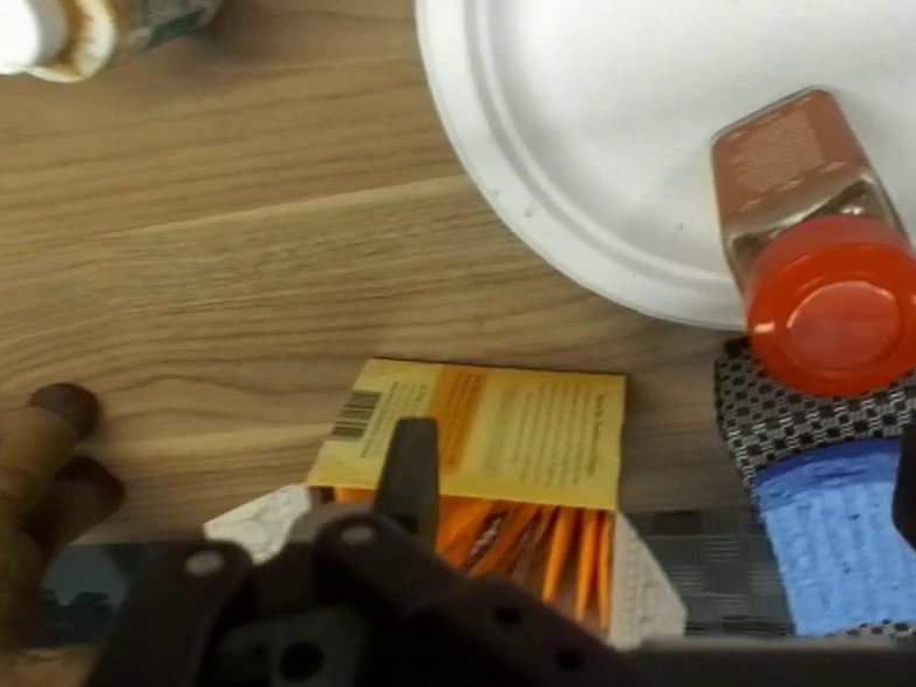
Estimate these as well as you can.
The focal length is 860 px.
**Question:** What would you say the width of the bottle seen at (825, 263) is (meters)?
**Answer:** 0.041

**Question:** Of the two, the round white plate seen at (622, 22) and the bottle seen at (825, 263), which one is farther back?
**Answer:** round white plate

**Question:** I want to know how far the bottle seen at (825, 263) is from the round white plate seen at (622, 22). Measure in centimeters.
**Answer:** 12.3

